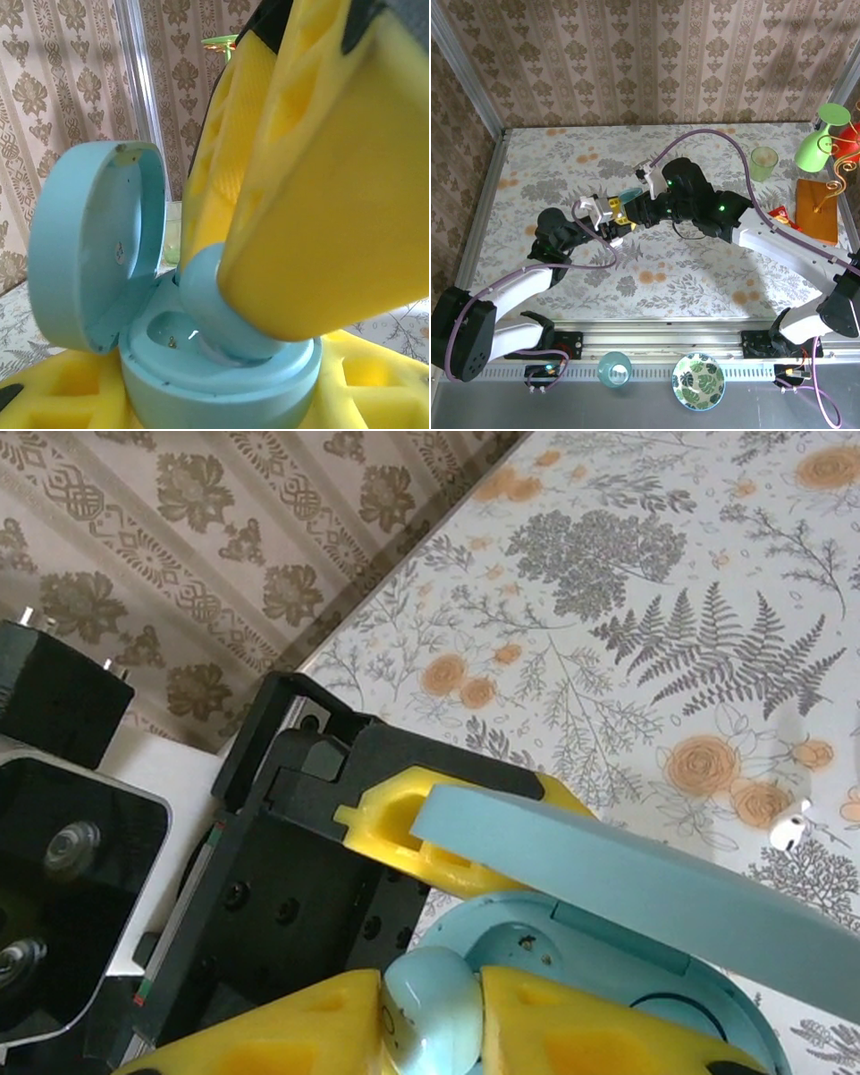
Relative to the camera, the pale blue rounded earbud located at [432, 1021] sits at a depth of 8.0 cm.
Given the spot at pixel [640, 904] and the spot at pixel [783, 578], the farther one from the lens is the spot at pixel [783, 578].
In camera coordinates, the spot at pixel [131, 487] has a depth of 51.4 cm.
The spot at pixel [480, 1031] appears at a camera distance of 8.3 cm.
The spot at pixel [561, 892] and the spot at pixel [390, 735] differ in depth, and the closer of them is the spot at pixel [561, 892].
